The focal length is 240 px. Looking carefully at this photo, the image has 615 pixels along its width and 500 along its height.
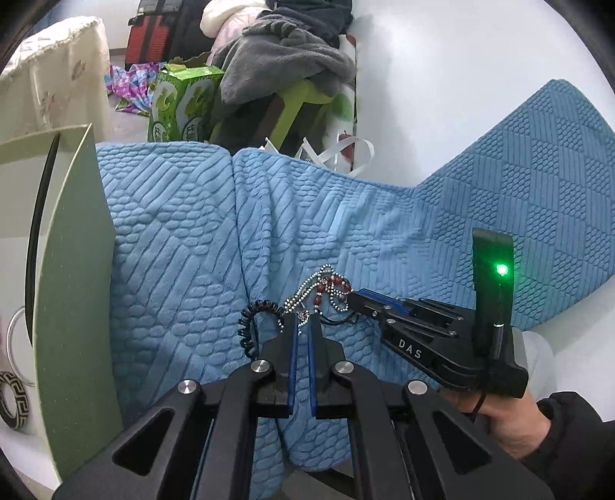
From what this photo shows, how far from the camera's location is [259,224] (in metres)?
0.22

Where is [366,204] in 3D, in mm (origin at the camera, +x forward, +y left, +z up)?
(346, -97, 81)

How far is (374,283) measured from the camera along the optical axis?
276 millimetres

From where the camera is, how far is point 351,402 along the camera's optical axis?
0.216 ft

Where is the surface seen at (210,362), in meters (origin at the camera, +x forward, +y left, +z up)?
(0.151, 0.067, -0.076)

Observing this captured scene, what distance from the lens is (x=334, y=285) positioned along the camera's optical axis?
23.7cm

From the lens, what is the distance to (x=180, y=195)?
0.20 m

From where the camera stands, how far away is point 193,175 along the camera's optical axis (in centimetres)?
21.8

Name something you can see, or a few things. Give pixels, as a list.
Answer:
- green box lid (73, 269)

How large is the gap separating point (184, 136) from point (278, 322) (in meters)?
0.72

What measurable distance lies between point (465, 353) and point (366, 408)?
108mm

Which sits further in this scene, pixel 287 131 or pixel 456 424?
pixel 287 131

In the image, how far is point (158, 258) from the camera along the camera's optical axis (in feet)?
0.55

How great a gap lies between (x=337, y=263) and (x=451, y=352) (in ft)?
0.52

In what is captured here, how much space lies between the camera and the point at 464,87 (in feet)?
1.18

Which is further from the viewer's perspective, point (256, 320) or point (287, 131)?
point (287, 131)

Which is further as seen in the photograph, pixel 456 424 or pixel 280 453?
pixel 280 453

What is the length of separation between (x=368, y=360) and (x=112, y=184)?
1.034 feet
